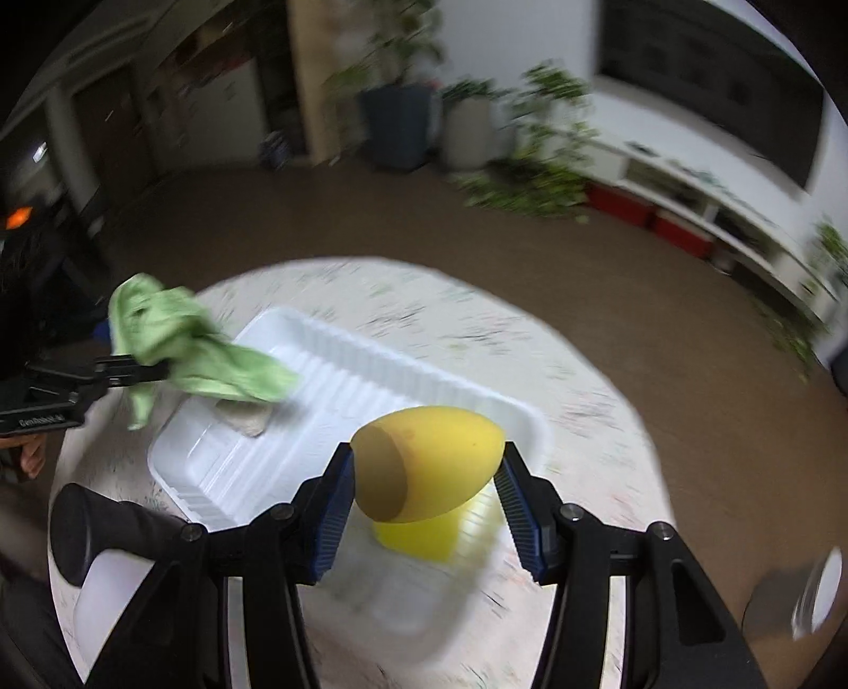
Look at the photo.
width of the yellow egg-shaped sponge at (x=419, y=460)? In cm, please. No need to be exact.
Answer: Roughly 5 cm.
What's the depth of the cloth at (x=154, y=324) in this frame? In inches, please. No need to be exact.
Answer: About 5 in from the camera.
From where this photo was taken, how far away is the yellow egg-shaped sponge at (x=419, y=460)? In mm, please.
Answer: 89 mm from the camera.
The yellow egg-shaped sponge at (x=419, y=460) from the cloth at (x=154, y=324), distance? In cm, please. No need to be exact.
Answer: 17 cm or so.
